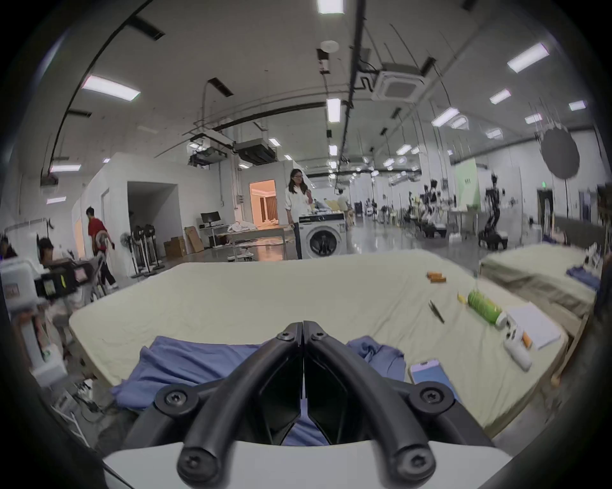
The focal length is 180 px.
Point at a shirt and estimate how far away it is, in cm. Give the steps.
Location: (296, 202)
Opposite edges: (285, 205), (309, 205)
Span in the image = 309 - 285 = 24 px
Real span ≈ 38.5 cm
Depth = focal length * real span / span in the image = 180 * 38.5 / 24 = 288.8 cm
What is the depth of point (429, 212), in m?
4.40
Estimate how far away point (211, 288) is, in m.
0.83
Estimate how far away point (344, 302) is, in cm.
61.7
